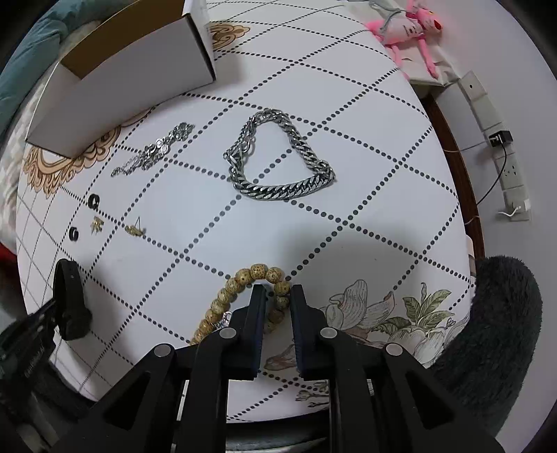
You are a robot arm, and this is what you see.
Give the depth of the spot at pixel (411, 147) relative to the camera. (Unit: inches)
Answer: 5.1 in
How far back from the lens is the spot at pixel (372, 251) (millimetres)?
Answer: 129 mm
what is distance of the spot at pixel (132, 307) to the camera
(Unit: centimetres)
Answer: 13.3 cm
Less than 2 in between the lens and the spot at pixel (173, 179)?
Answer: no
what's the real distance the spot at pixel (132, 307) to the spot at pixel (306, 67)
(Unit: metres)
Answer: 0.235 m
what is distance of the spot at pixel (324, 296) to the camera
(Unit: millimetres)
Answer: 129 mm
